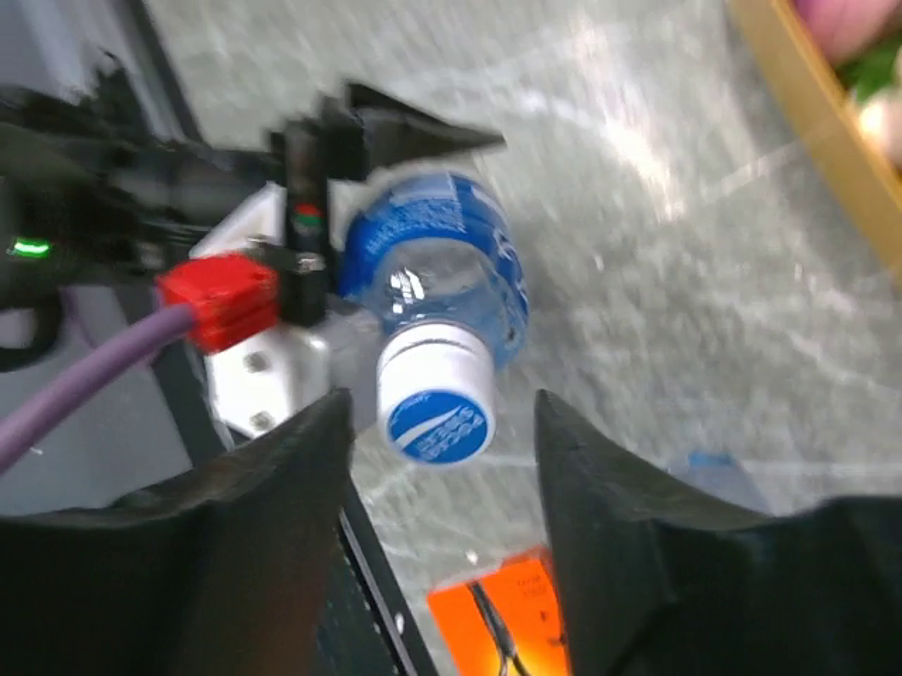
gripper tip distance to the cap at [437, 369]: 2.1 cm
TCP approach offset of the bottle at [430, 266]: 3.3 cm
the bottle at [430, 266] sideways distance from gripper: left 0.4 cm
